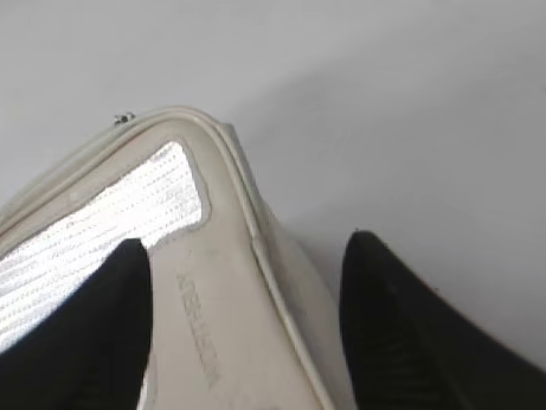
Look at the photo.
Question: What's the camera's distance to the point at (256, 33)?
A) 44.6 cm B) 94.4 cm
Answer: A

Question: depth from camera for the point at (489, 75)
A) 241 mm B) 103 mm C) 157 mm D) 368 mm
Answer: D

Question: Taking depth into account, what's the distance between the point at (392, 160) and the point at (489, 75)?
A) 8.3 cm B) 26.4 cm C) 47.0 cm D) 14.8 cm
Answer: A

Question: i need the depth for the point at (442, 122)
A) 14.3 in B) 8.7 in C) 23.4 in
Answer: A

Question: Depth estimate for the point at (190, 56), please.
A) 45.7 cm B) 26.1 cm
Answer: A

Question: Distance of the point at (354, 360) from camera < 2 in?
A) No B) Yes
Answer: A

